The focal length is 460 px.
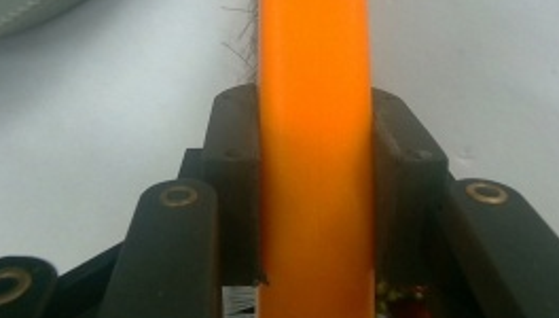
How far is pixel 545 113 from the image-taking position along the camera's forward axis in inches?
5.44

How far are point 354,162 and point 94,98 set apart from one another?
12.5 cm

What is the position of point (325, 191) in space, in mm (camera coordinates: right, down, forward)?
(7, 5, 73)

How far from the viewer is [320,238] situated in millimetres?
74

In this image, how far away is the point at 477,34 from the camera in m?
0.146

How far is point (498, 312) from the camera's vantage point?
56mm

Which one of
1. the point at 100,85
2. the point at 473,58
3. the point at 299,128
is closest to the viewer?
the point at 299,128

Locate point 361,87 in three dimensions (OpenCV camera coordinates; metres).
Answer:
(0.013, -0.011, 0.073)

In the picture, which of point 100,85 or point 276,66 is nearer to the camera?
point 276,66

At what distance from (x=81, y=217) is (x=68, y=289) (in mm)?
103

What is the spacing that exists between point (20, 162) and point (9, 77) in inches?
1.39

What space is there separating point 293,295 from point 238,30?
4.37 inches

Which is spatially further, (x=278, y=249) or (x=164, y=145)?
(x=164, y=145)

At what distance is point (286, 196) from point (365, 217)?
0.013 m

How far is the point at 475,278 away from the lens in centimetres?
6.2

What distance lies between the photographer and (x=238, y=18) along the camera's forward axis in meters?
0.162

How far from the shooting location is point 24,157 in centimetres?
16.8

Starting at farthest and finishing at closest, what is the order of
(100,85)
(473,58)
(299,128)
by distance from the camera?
(100,85) > (473,58) > (299,128)

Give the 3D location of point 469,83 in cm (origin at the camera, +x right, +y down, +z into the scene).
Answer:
(5.9, -2.4, 14.4)

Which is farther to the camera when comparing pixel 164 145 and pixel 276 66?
pixel 164 145

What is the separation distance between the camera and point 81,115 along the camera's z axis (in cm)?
16.7

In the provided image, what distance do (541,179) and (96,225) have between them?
142mm

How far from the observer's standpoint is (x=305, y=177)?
0.072 m
